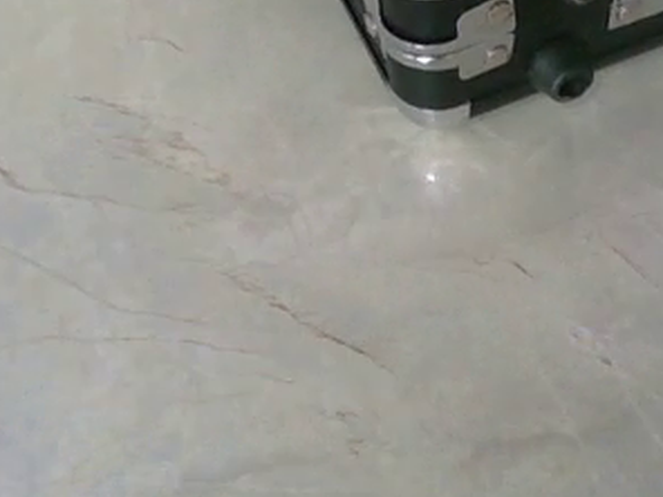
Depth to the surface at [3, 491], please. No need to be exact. ~19 cm
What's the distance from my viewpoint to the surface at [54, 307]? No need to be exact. ~21 cm
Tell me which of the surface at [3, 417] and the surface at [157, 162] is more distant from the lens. the surface at [157, 162]
